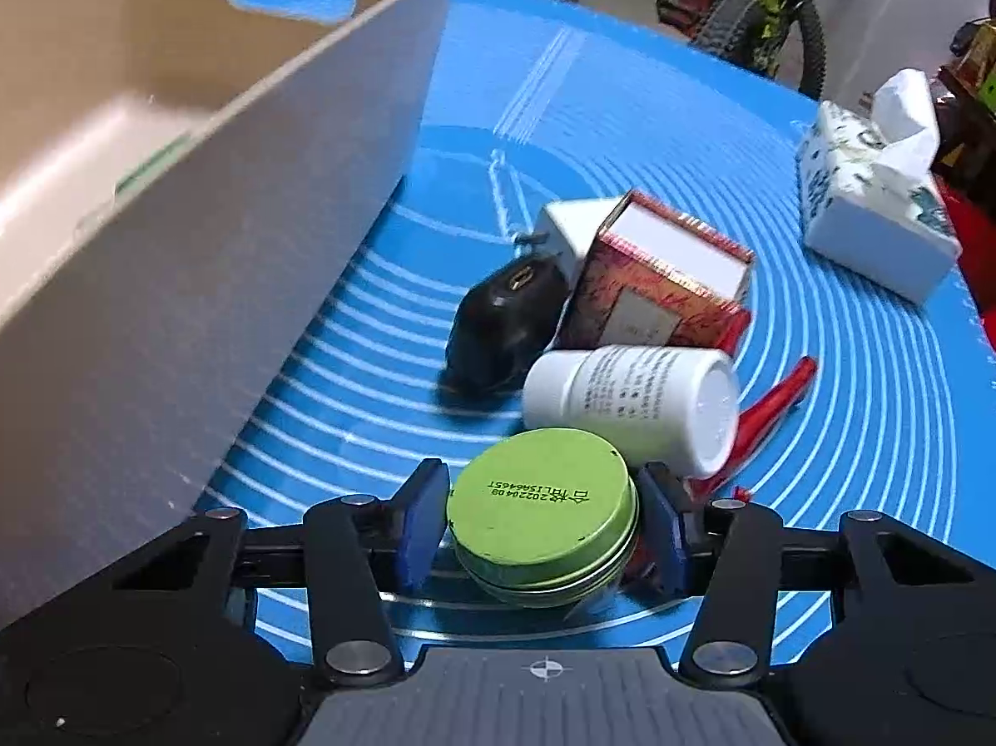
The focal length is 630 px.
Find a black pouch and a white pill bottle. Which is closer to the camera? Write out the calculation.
Black pouch: pixel (501, 325), depth ~ 19.6 cm
White pill bottle: pixel (634, 400), depth ~ 16.9 cm
Depths: 16.9 < 19.6
Closer: white pill bottle
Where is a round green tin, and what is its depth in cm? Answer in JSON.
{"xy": [542, 512], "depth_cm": 12.9}
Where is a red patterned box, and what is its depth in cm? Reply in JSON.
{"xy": [659, 284], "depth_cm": 20.4}
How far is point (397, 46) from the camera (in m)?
0.175
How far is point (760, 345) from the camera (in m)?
0.278
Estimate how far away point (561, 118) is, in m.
0.373
